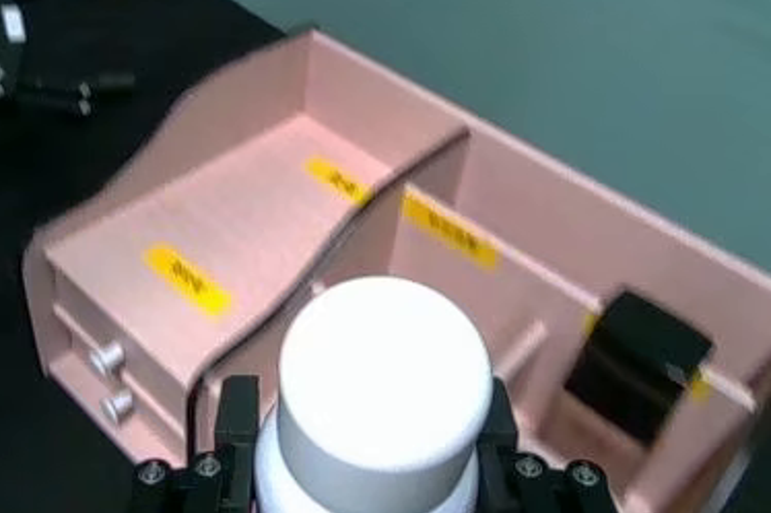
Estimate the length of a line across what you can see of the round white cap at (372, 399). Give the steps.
Physical size: about 3.2 cm
Edge pixels: (279, 399), (489, 399)
Size in the image = 489 - 279 = 210 px
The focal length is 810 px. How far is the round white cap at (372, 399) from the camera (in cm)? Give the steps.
Distance from the camera = focal length * physical size / size in the image = 810 * 3.2 / 210 = 12.3 cm
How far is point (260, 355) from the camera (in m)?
0.331
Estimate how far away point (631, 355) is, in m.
0.276
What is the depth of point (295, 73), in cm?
45.0
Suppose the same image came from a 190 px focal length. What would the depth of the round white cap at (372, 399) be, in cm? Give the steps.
Distance from the camera = focal length * physical size / size in the image = 190 * 3.2 / 210 = 2.9 cm
